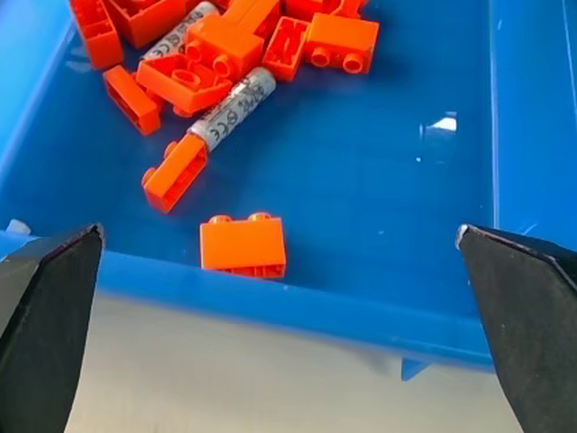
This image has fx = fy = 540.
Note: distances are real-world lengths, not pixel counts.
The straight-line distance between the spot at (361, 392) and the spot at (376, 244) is 0.053m.
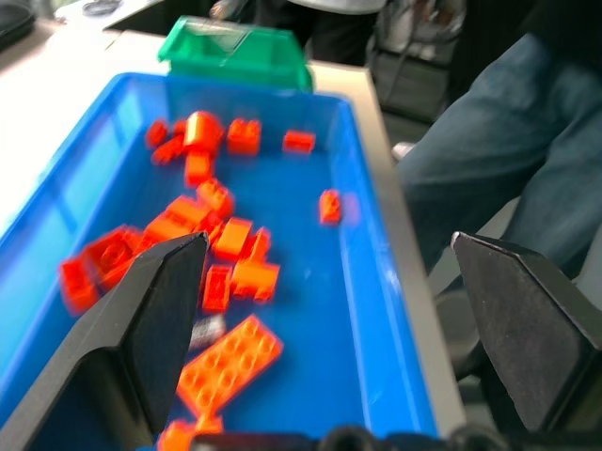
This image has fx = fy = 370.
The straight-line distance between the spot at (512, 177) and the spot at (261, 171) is 0.497m.
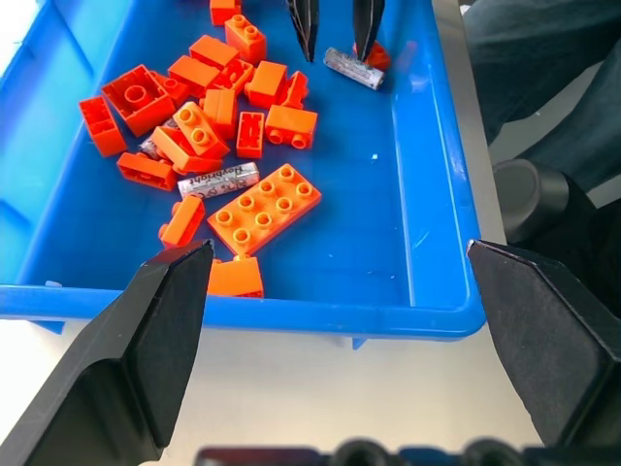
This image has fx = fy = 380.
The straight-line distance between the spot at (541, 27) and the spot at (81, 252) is 0.643m.
